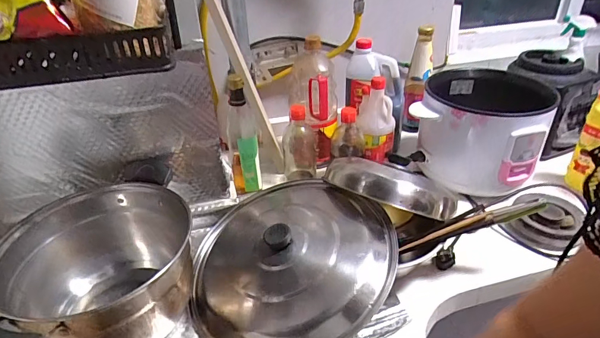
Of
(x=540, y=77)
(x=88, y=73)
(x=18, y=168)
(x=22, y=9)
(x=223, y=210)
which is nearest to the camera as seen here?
(x=22, y=9)

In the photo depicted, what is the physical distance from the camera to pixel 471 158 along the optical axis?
0.788 m

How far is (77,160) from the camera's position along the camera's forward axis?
2.195 ft

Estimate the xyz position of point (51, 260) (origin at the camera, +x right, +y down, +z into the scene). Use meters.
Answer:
(-0.374, 0.139, 0.601)

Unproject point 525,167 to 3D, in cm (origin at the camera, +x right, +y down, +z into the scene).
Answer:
(43.4, -0.3, 76.7)

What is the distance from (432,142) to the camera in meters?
0.841

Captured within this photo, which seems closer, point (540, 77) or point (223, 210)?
point (223, 210)

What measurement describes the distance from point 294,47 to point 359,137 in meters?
0.254

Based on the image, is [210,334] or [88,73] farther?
[210,334]

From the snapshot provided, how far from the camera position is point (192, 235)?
0.761 m

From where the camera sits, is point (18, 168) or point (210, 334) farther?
point (18, 168)

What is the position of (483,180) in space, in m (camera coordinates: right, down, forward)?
(0.371, 0.022, 0.805)

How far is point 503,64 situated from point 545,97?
0.910ft

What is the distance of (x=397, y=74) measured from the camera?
0.900 meters

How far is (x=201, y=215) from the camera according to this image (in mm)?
774

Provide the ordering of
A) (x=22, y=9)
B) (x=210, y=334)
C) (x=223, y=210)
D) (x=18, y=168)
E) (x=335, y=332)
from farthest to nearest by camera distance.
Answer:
(x=223, y=210) → (x=18, y=168) → (x=210, y=334) → (x=335, y=332) → (x=22, y=9)

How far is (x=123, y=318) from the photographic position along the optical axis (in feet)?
1.581

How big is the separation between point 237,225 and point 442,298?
0.355 m

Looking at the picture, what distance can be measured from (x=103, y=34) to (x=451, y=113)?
58.6cm

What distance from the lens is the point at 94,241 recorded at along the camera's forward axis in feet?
2.156

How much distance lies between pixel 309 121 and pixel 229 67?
21.5 centimetres

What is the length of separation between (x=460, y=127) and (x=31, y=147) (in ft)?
2.453

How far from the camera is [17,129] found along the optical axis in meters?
0.618
